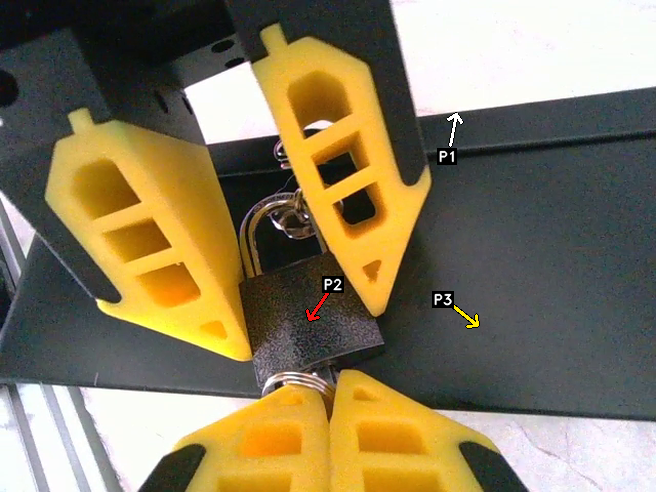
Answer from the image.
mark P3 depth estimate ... 4.0in
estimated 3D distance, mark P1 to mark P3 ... 2.5in
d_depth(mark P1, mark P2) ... 1.0in
